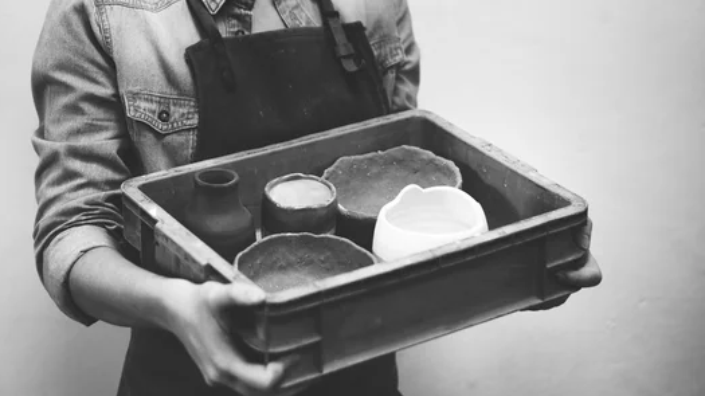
The z-distance from the camera to the clay vase at column 219, row 214 is 5.3 feet.
The z-distance from the camera to the plastic crate at column 376, row 287 is 4.9 feet.
The z-distance from the camera to the shallow clay dish at column 300, row 259 is 5.4 feet.
In the real world, the longest dimension of the shallow clay dish at column 300, row 259 is about 0.5 feet.
A gripper closing on the clay vase at column 219, row 214 needs an opening of about 0.2 feet.
The Euclidean distance from the clay vase at column 219, row 214 to the plastic crate at column 376, row 287 measures 0.7 feet.
